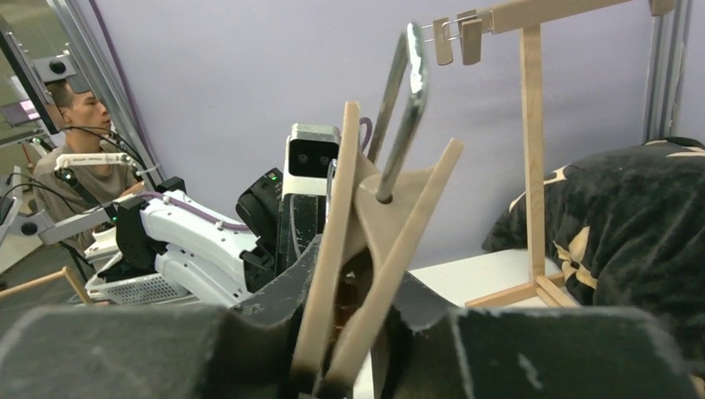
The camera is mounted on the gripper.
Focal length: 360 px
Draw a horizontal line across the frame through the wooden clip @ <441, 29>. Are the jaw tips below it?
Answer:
Yes
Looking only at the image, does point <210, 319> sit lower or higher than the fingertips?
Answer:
Lower
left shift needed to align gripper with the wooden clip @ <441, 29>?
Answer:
No
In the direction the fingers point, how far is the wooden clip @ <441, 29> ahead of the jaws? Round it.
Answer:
About 37 centimeters
